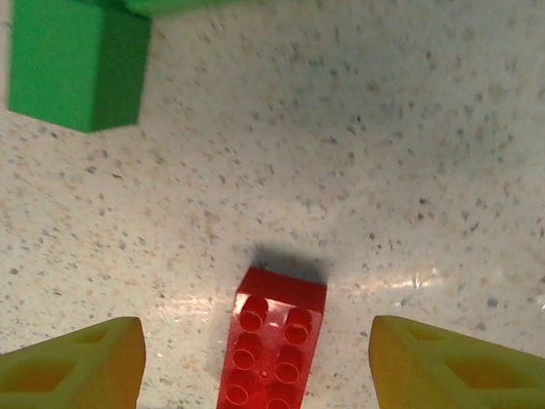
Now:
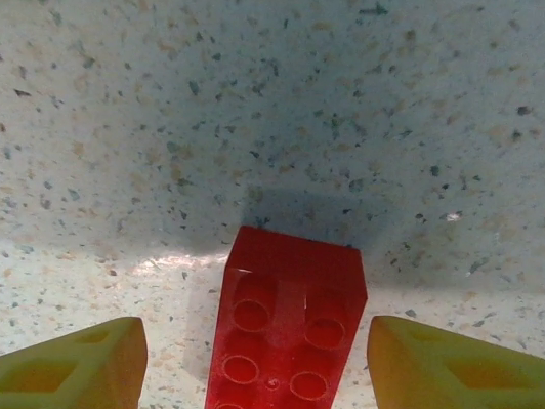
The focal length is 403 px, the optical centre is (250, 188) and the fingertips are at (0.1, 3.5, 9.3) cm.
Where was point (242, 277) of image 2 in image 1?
[246, 298]
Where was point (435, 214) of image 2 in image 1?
[374, 264]
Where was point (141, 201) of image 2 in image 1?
[185, 247]
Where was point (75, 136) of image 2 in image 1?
[146, 203]
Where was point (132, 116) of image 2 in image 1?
[183, 193]
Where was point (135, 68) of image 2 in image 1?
[187, 165]
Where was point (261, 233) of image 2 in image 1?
[261, 272]
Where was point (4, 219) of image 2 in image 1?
[93, 255]
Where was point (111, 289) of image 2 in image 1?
[159, 307]
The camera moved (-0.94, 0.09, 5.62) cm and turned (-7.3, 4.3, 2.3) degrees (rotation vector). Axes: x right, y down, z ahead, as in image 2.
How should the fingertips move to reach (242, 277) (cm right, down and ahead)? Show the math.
Same point in image 1: (246, 298)
Lens distortion: small
With the camera's turn undone = (246, 298) rotated by (7.3, -4.3, -2.3) degrees = (219, 245)
Shift in y = 245 - 277 = -32 px
Pixels from centre = 245 - 188 = 57 px
Depth = (focal length * move down - pixels from centre * move ahead) / shift = (403 * 0.09 - 57 * 5.62) / (-32) = (36.27 - 320.34) / (-32) = -284.07 / (-32) = 8.9 cm
Right of the camera = (x - centre x) * depth / focal length = (242 - 250) * 8.9 / 403 = -0.2 cm
Down from the camera = (y - centre y) * depth / focal length = (277 - 188) * 8.9 / 403 = 2.0 cm
From the fingertips = (right, down, depth) - fingertips = (-0.2, 2.0, 8.9) - (0.1, 3.5, 9.3) = (-0.3, -1.5, -0.4) cm
If I closed now, would that point be between the fingertips? maybe
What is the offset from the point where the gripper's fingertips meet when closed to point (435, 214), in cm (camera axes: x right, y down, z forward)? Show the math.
Same point in image 1: (374, 264)
Lens distortion: small
With the camera's turn undone = (374, 264) rotated by (7.3, -4.3, -2.3) degrees = (342, 207)
Shift in x = 342 - 435 = -93 px
Pixels from centre = 342 - 250 = 92 px
Depth = (focal length * move right - pixels from centre * move ahead) / shift = (403 * (-0.94) - 92 * 5.62) / (-93) = (-378.82 - 517.04) / (-93) = -895.86 / (-93) = 9.6 cm
Right of the camera = (x - centre x) * depth / focal length = (435 - 250) * 9.6 / 403 = 4.4 cm
Down from the camera = (y - centre y) * depth / focal length = (214 - 188) * 9.6 / 403 = 0.6 cm
From the fingertips = (right, down, depth) - fingertips = (4.4, 0.6, 9.6) - (0.1, 3.5, 9.3) = (4.3, -2.9, 0.3) cm
If I closed now, would that point be between the fingertips? no
